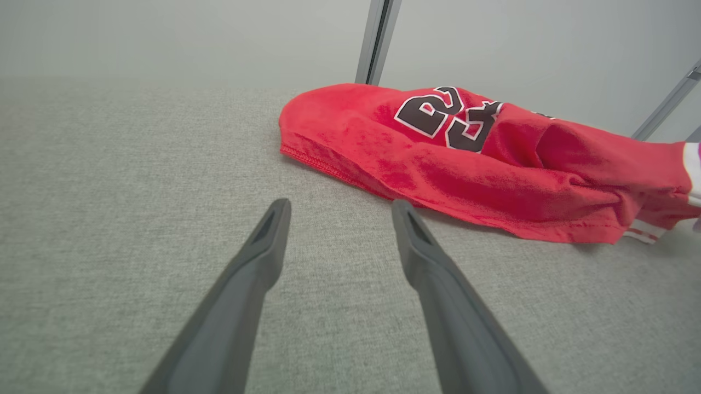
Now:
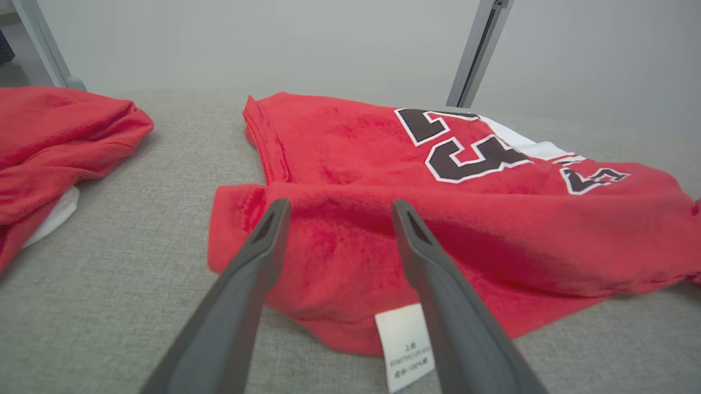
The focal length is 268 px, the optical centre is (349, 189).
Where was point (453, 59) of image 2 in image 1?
[354, 46]
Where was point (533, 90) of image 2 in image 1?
[430, 77]
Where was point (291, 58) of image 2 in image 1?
[178, 41]
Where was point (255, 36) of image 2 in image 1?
[130, 16]
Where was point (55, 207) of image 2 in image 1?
out of view
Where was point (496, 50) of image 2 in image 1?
[393, 38]
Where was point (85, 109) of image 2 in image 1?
out of view
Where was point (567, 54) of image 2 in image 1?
[456, 43]
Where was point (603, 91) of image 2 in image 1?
[489, 77]
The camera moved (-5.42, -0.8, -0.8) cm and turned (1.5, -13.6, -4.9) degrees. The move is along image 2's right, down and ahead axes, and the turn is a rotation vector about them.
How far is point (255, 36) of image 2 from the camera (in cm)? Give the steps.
Match in image 1: (130, 16)
Lens distortion: too large to triangulate
Depth by eye ≈ 59.1 cm
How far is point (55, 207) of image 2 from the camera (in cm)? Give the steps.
Match in image 1: out of view, so can't triangulate
Depth by eye ≈ 16.3 cm
